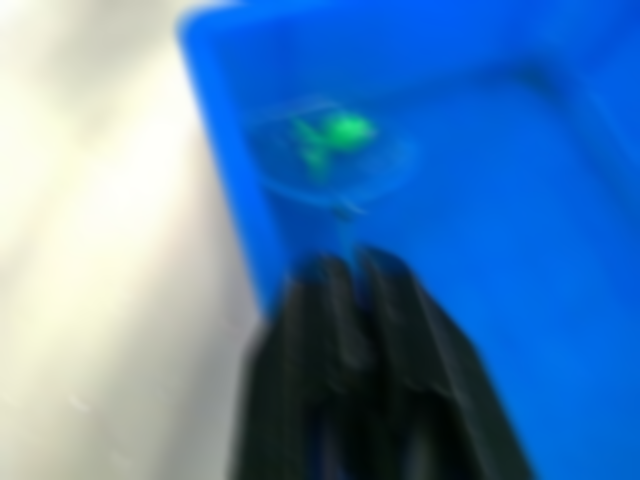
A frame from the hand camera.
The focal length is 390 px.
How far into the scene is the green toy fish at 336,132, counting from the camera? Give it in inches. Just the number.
6.8
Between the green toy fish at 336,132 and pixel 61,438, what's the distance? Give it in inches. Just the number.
7.0
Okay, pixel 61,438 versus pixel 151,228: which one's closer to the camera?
pixel 61,438
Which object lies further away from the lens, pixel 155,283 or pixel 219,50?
pixel 155,283
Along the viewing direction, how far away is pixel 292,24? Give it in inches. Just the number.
5.8
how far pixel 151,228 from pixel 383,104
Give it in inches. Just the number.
5.3
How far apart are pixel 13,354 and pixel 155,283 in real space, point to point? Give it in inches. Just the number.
2.7
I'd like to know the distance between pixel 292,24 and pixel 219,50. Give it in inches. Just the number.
1.1
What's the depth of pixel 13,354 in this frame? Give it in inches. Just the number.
7.0
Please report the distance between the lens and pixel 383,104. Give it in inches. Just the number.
7.5
